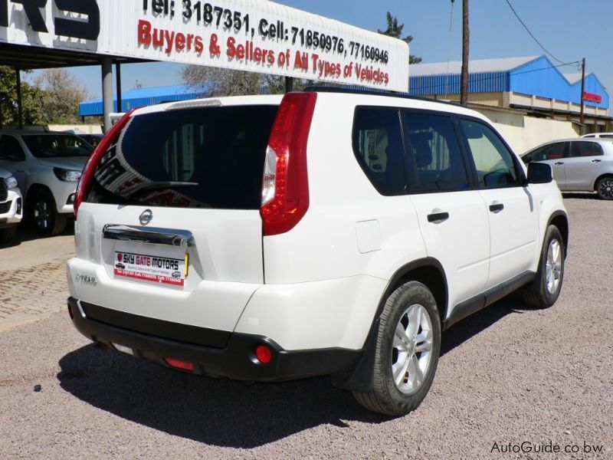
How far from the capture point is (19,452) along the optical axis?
3.38m

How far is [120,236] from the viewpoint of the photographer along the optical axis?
3484 millimetres

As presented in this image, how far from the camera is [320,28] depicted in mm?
16594

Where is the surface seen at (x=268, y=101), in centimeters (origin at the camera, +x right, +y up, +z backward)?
(-19, 64, -327)

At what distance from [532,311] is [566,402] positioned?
7.10ft

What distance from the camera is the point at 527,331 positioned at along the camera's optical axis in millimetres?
5379

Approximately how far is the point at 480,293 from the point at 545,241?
4.93 feet

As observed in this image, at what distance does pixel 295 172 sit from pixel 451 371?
2.13 meters

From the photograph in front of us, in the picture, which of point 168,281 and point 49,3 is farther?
point 49,3

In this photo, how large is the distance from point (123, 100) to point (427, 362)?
4594 centimetres

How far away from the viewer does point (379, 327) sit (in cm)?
339

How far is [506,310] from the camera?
6055mm

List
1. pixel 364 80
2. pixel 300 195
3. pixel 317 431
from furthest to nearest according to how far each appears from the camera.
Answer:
pixel 364 80
pixel 317 431
pixel 300 195

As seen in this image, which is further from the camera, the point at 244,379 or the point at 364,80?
the point at 364,80

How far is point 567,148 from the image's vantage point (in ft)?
58.0

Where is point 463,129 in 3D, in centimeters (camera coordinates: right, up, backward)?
(112, 72, -464)

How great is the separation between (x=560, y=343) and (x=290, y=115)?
10.3ft

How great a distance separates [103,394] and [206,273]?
1.54m

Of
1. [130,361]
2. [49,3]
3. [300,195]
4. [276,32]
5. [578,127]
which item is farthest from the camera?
[578,127]

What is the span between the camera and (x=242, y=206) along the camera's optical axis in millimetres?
3086

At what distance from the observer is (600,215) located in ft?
46.5

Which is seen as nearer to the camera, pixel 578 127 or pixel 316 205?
pixel 316 205

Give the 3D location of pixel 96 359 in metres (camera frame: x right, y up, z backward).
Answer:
(-1.54, -0.96, -4.81)
